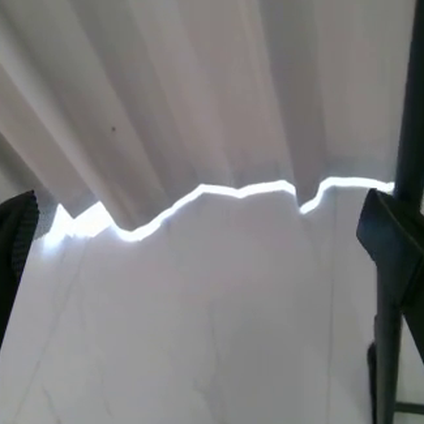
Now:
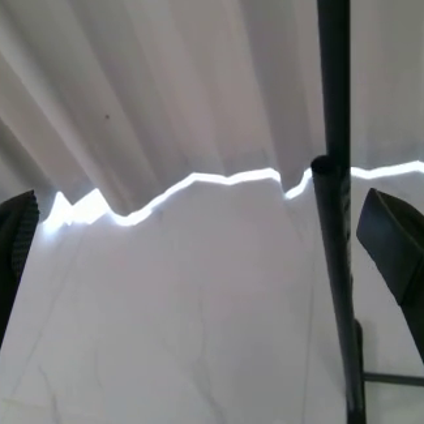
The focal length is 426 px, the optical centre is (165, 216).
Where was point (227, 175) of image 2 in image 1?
[237, 187]
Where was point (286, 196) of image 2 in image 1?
[301, 210]
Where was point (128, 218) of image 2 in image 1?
[134, 233]
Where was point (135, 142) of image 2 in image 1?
[141, 153]
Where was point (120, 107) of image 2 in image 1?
[127, 117]
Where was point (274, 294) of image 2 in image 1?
[290, 315]
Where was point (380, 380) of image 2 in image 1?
[408, 410]
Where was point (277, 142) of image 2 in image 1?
[292, 153]
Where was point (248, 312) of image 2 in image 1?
[263, 334]
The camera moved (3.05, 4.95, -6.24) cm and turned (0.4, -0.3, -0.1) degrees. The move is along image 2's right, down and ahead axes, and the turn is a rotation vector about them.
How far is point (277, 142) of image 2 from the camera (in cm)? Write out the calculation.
Same point in image 1: (292, 153)
Lens distortion: small
With the camera's turn undone = (292, 153) rotated by (-0.4, 0.3, 0.1) degrees = (294, 156)
Disparity in x = 294 - 277 = 17 px
Pixels from centre = 294 - 165 = 129 px
Depth = (focal length × move right - pixels from centre × move ahead) / disparity = (426 × 3.05 - 129 × (-6.24)) / 17 = (1299.3 - (-804.96)) / 17 = 2104.26 / 17 = 123.8 cm
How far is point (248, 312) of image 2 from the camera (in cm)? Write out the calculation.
Same point in image 1: (263, 334)
Lens distortion: small
With the camera's turn undone = (263, 334) rotated by (-0.4, 0.3, 0.1) degrees = (265, 338)
Disparity in y = 338 - 312 = 26 px
Pixels from centre = 338 - 216 = 122 px
Depth = (focal length × move down - pixels from centre × move ahead) / disparity = (426 × 4.95 - 122 × (-6.24)) / 26 = (2108.7 - (-761.28)) / 26 = 2869.98 / 26 = 110.4 cm
